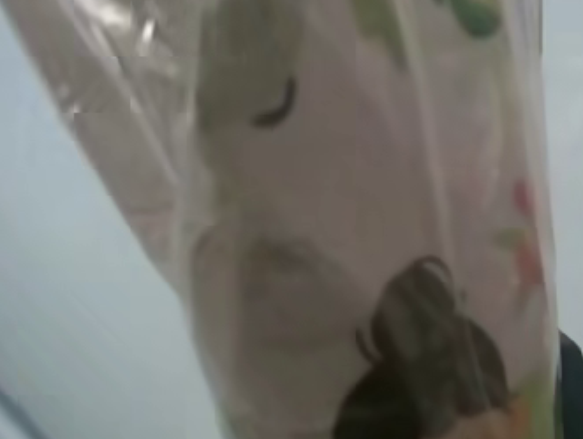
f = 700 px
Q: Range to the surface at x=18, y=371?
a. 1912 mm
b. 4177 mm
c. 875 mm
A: c
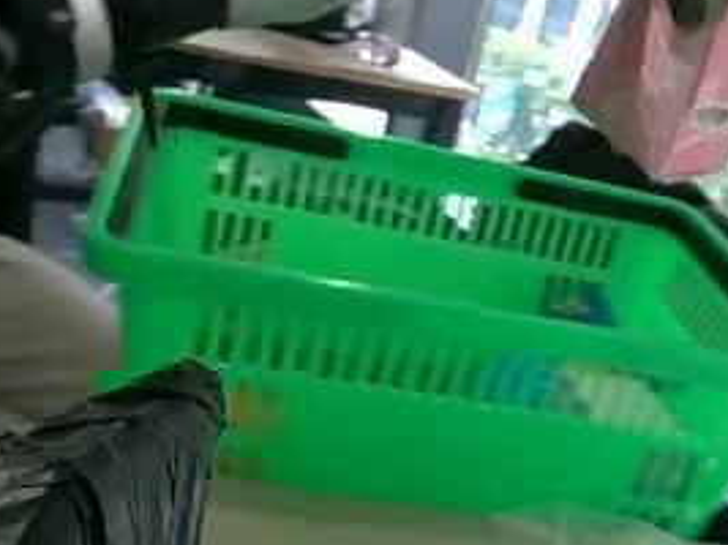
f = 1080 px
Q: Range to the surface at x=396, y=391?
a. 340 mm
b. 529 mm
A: b
